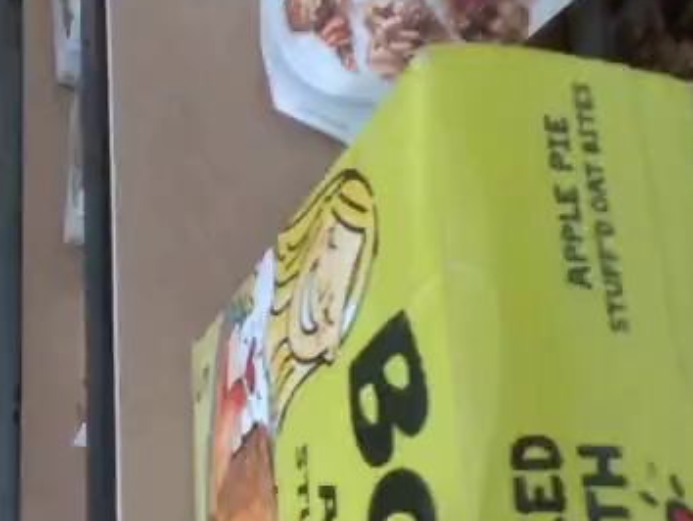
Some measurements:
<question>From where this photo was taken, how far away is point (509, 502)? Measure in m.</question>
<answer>0.155</answer>
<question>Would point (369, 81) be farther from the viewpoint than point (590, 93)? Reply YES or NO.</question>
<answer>YES</answer>
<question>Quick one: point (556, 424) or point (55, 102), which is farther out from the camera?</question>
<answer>point (55, 102)</answer>
